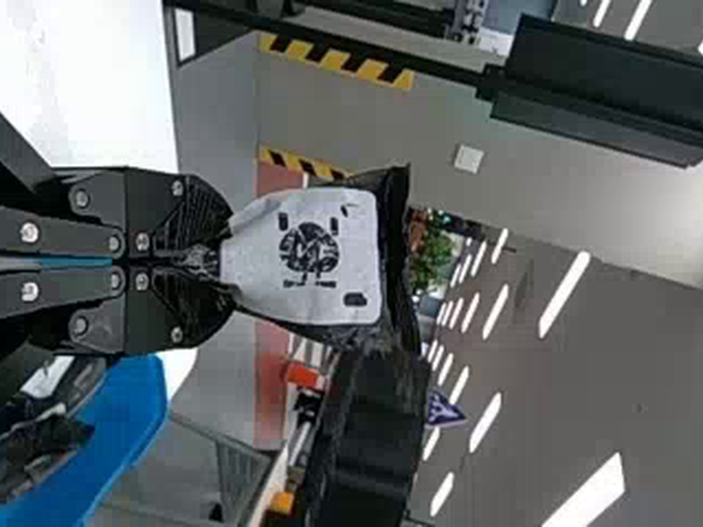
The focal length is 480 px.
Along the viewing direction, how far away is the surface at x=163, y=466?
2564 mm.
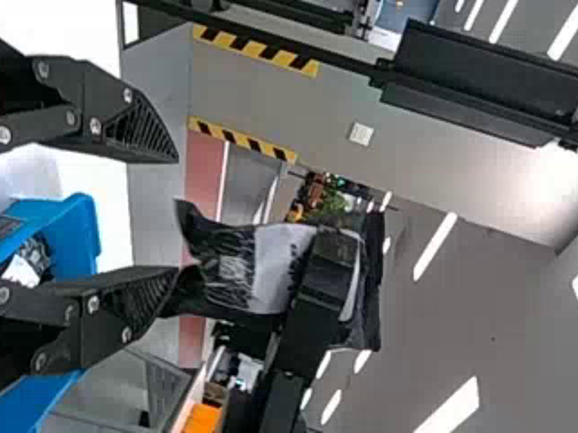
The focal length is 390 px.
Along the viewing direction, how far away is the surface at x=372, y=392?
5067 mm.
